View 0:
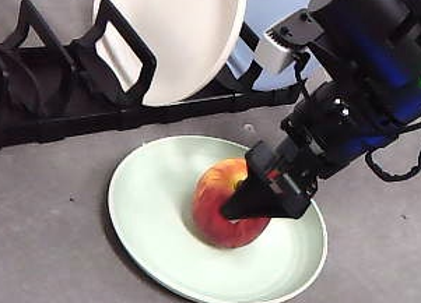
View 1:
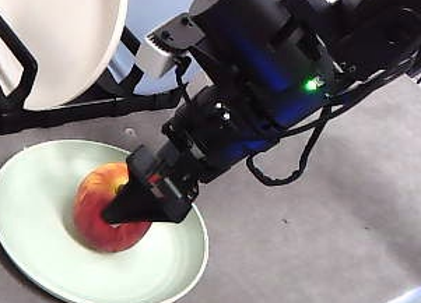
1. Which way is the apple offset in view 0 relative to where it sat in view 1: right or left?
right
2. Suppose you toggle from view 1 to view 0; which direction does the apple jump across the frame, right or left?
right
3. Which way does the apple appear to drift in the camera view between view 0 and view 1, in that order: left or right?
left
